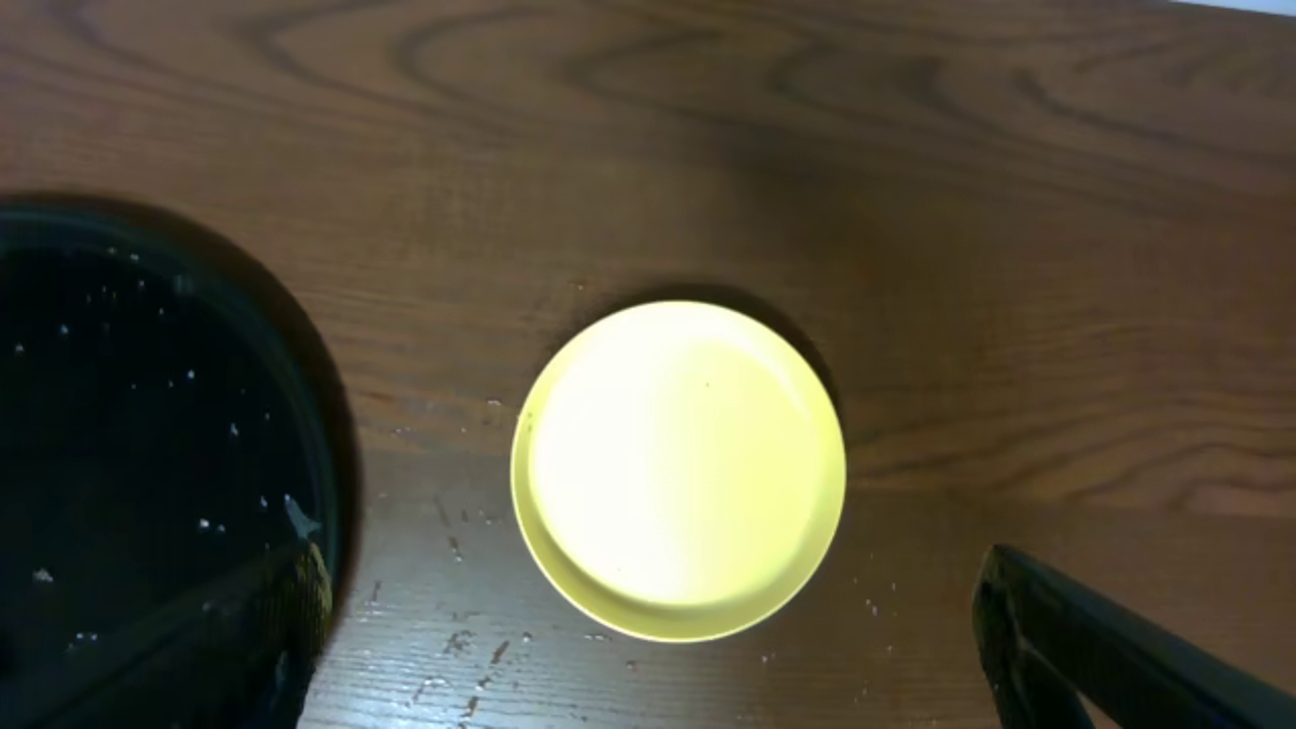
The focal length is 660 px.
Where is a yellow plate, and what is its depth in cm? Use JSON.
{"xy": [679, 466], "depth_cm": 38.3}
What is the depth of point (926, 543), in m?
0.396
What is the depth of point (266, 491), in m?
0.366
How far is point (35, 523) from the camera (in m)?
0.361
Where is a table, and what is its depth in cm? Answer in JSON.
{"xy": [1013, 203], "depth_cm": 42.6}
